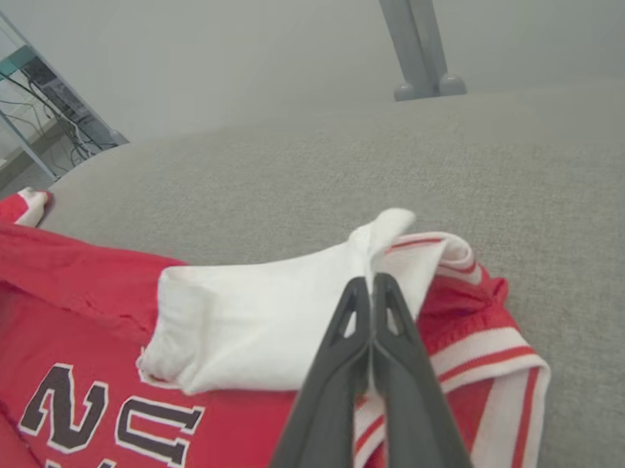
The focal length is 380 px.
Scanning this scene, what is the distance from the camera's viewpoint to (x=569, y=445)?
0.11 meters

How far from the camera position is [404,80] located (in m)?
0.62

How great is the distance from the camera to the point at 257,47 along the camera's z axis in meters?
0.71

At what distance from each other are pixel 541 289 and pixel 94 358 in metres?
0.26

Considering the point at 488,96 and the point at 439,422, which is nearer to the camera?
the point at 439,422

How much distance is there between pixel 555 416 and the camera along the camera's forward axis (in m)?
0.12

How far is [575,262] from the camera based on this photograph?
150 mm

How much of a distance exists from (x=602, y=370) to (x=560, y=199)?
0.09 metres

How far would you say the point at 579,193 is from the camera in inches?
6.94

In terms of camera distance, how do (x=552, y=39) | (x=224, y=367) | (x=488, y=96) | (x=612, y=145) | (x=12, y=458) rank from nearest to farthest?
(x=224, y=367)
(x=612, y=145)
(x=12, y=458)
(x=488, y=96)
(x=552, y=39)

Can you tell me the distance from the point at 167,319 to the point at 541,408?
144mm

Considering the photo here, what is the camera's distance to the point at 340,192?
26.2cm

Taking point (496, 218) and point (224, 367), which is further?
point (496, 218)

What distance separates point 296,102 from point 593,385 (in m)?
0.73

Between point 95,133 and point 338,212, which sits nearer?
point 338,212

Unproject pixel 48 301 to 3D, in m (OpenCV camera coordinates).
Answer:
(-0.193, 0.050, 0.301)

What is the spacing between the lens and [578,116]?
22.1 cm

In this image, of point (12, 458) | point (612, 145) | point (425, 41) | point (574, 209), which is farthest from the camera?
point (425, 41)

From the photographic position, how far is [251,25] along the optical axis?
0.68 meters

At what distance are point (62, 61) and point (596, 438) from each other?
1.31 meters

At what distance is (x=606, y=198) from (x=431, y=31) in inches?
18.31

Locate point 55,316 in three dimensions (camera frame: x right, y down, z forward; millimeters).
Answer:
(-194, 63, 311)

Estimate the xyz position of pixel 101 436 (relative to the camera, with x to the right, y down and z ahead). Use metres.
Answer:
(-0.108, 0.105, 0.203)
